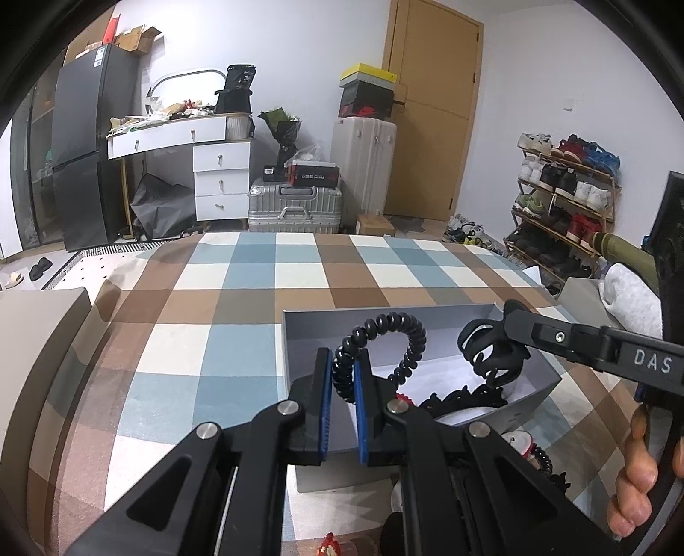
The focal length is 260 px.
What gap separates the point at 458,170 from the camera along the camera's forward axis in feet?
6.685

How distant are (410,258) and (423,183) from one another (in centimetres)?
193.2

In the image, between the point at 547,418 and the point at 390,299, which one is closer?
the point at 547,418

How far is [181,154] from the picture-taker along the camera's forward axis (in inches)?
57.03

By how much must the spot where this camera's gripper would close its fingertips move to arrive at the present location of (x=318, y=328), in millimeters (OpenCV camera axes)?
(-16, -10, 47)

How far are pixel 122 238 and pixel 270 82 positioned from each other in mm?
1454

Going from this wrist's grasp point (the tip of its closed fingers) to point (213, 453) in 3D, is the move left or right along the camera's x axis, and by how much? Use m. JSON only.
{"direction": "left", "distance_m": 0.035}

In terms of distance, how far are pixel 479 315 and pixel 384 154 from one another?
1.431m

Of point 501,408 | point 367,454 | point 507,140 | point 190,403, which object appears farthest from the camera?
point 507,140

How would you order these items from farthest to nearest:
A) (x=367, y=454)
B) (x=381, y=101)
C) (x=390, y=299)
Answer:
(x=381, y=101) > (x=390, y=299) > (x=367, y=454)

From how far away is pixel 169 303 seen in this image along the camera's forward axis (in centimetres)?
24.7

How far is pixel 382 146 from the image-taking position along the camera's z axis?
1339mm

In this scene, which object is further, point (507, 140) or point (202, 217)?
point (507, 140)

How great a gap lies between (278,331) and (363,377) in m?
0.160

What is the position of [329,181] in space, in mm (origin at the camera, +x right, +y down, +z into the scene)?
(-65, -553, 1233)

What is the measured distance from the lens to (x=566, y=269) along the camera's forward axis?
3.560ft

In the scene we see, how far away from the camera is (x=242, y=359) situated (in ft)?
0.671

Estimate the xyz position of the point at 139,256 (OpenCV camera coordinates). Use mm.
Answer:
(-297, -52, 298)

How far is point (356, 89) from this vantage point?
4.016 ft

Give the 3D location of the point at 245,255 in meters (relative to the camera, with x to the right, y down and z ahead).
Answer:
(-0.139, -0.053, 0.357)

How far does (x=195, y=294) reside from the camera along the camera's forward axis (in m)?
0.267

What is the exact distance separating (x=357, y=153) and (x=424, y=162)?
0.900m

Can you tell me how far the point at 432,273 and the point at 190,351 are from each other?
34.0 centimetres

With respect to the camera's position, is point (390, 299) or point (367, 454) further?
point (390, 299)

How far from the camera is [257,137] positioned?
1.516m

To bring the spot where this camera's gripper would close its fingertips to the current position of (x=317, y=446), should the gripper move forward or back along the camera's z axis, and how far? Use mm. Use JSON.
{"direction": "back", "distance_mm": 63}

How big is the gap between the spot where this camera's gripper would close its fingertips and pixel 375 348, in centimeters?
7.6
